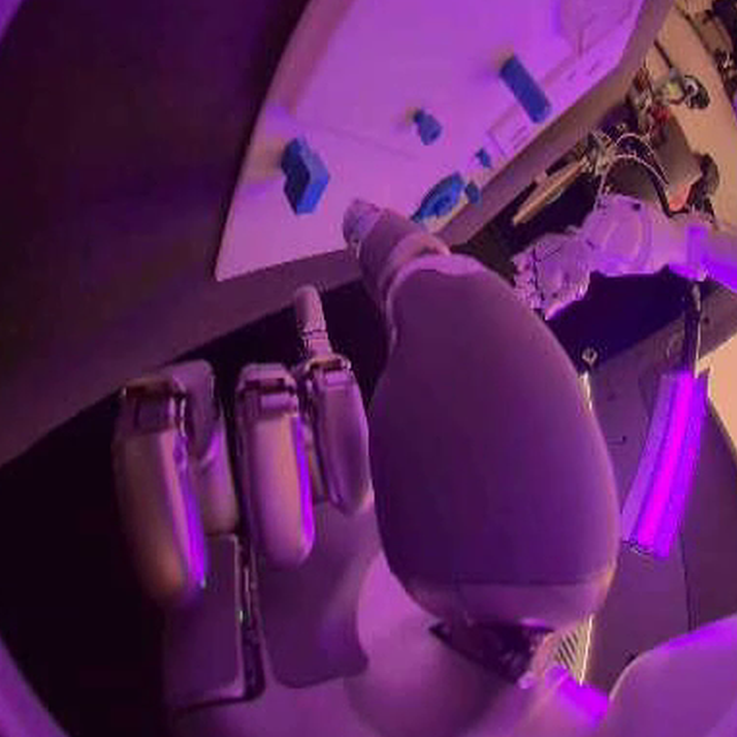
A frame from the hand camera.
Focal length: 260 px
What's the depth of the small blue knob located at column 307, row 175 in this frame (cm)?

10.7 cm

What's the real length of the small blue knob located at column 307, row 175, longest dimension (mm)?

31 mm

